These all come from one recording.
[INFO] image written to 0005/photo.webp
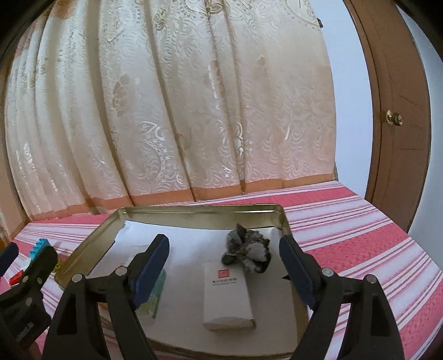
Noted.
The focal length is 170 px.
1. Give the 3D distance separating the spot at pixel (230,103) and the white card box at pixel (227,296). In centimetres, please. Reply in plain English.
The distance is about 31.2 centimetres.
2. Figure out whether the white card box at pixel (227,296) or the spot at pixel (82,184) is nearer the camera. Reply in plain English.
Looks like the white card box at pixel (227,296).
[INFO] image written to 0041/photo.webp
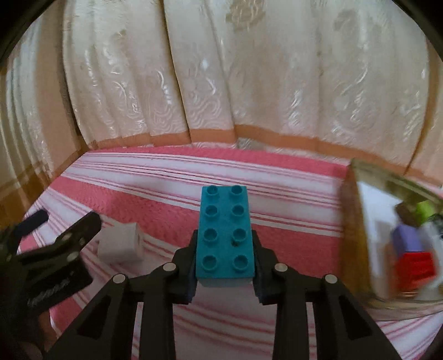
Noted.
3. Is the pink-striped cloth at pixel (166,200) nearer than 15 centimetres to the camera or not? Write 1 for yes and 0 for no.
0
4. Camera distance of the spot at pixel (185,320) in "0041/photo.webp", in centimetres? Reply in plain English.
The camera is 10.3 centimetres from the spot at pixel (185,320) in "0041/photo.webp".
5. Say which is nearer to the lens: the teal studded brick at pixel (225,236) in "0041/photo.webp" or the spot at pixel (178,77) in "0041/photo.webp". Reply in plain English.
That would be the teal studded brick at pixel (225,236) in "0041/photo.webp".
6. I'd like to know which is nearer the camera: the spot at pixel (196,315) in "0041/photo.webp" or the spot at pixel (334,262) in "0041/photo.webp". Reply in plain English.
The spot at pixel (196,315) in "0041/photo.webp" is nearer.
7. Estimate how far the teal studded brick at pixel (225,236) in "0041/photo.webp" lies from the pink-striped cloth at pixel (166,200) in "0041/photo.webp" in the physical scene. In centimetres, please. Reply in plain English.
About 14.1 centimetres apart.
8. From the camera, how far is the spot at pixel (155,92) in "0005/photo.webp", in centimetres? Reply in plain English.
Roughly 26.9 centimetres.
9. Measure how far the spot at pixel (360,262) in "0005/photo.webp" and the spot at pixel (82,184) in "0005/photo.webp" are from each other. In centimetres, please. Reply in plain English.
Around 63.0 centimetres.
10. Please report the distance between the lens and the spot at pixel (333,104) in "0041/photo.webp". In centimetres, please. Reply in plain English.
I'd estimate 22.7 centimetres.
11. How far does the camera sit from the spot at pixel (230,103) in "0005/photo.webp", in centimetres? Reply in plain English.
Somewhere near 29.8 centimetres.
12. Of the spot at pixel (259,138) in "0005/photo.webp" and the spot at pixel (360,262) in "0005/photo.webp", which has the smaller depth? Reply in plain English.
The spot at pixel (360,262) in "0005/photo.webp".
